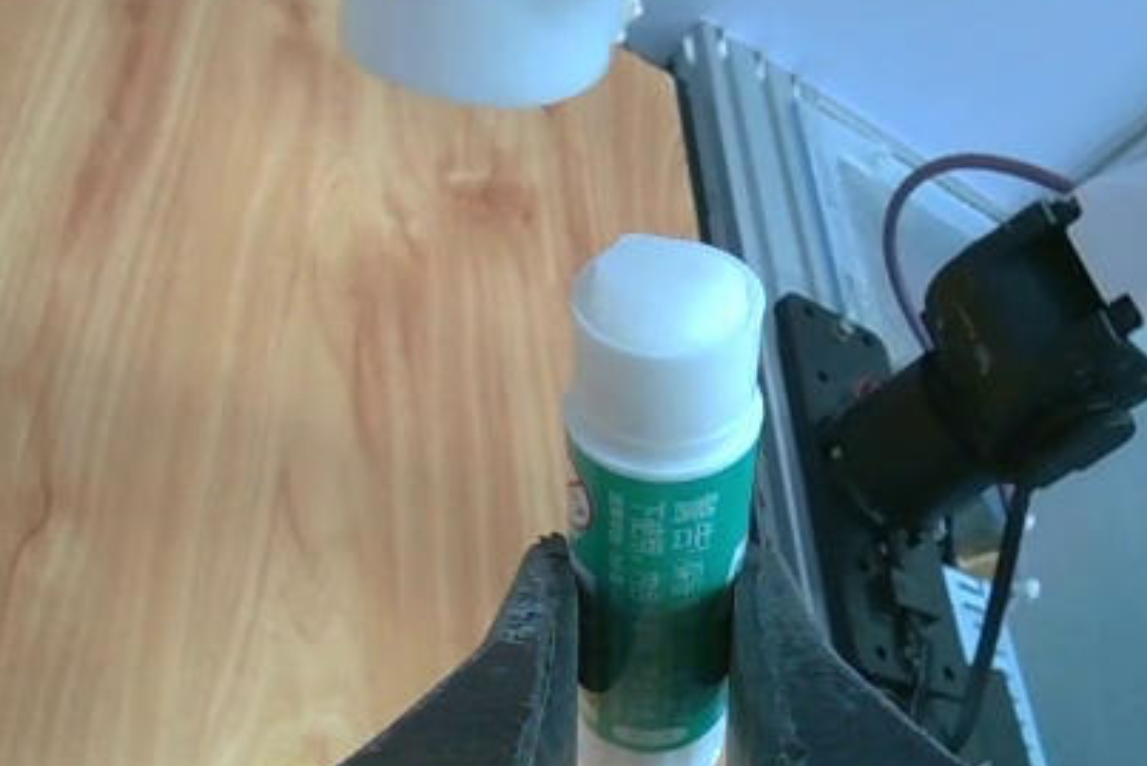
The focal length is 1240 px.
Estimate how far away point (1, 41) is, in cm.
37.9
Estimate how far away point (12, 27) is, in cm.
38.6
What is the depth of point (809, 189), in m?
0.683
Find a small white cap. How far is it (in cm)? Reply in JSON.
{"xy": [490, 1], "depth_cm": 7.9}
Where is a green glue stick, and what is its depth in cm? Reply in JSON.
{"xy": [667, 300], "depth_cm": 10.9}
